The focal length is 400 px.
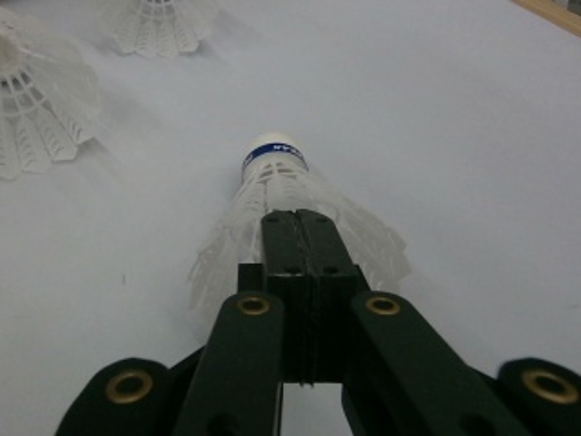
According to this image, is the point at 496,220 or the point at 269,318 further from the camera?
the point at 496,220

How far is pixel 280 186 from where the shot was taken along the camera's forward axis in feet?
0.481

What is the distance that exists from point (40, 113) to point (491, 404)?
18.9cm

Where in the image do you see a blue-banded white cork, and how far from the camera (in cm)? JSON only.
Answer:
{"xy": [275, 182], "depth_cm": 14.8}

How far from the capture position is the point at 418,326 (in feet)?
0.220

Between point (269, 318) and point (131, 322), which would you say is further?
point (131, 322)

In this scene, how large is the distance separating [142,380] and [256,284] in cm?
3.5

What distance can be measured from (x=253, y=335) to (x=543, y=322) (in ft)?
0.473

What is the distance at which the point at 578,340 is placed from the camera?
159 mm

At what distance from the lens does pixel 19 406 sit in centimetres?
10.9

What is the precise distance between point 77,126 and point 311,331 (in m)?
0.144

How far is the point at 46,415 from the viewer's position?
0.357 feet

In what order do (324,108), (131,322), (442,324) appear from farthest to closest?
(324,108)
(442,324)
(131,322)

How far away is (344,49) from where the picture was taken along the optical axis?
241 mm

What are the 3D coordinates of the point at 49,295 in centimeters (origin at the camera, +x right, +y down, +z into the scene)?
(-8.2, 2.6, 12.8)

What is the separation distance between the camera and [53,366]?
0.116m

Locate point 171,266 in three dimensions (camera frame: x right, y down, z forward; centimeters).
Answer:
(-4.4, 1.8, 14.2)

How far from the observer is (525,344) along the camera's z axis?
153mm
